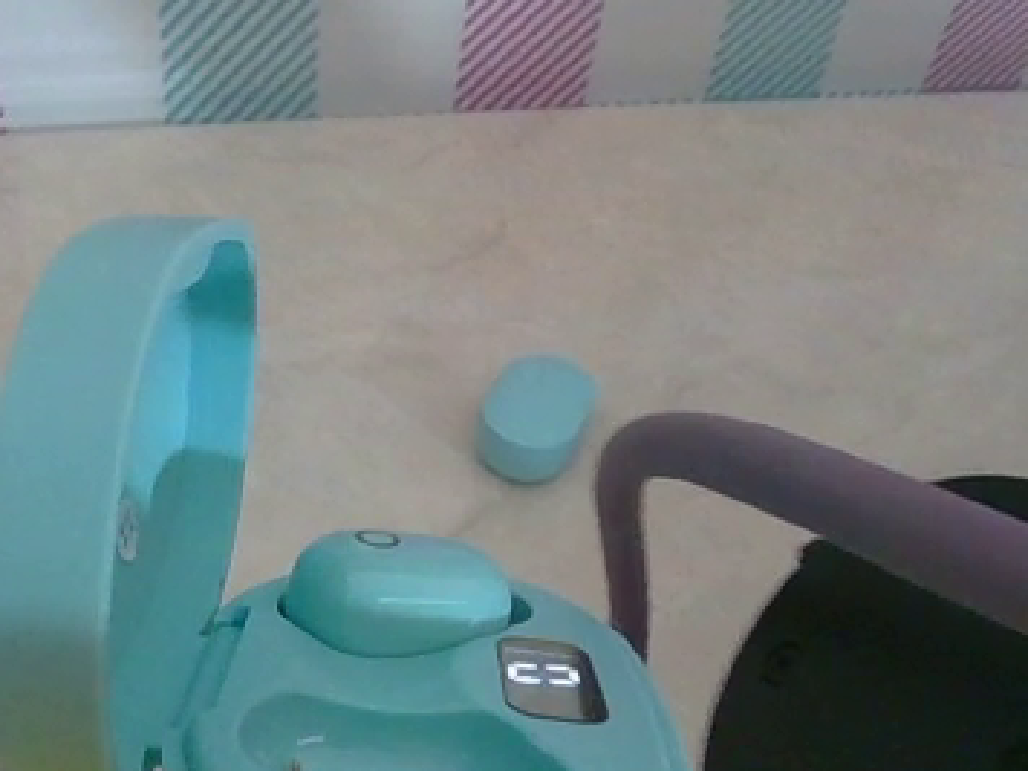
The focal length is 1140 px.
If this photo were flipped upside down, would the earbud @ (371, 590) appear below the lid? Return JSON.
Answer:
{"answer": "no"}
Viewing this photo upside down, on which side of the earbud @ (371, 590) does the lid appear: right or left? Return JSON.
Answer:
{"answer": "right"}
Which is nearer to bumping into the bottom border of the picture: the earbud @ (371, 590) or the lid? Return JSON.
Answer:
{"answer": "the earbud"}
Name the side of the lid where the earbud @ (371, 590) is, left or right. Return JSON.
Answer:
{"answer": "right"}
